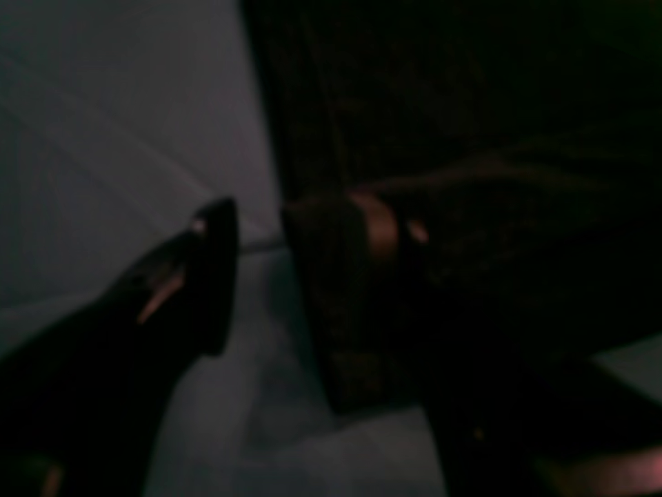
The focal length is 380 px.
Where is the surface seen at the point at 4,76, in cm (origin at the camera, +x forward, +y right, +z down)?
(16.2, -15.1, -8.0)

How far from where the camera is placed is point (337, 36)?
189mm

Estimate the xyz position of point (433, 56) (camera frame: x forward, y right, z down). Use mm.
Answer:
(195, 52, -98)

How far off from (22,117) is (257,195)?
11.3cm

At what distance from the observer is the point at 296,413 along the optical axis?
0.509 feet

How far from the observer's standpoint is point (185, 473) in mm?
145

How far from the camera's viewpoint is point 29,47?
0.17 m

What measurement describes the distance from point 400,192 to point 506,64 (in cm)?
9.4

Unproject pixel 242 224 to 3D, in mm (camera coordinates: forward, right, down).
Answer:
(165, -40, -11)

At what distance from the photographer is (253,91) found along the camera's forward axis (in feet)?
0.58

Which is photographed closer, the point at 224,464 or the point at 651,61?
the point at 224,464

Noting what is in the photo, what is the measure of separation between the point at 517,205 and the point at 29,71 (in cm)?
23.7

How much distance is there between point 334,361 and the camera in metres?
0.16

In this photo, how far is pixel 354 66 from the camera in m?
0.19

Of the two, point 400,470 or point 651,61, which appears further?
point 651,61

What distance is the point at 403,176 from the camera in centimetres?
18.1

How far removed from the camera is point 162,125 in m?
0.17

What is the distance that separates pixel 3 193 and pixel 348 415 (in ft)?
0.58

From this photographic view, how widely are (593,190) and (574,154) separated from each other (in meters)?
0.02

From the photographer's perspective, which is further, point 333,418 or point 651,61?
point 651,61

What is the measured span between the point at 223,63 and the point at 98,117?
63 millimetres
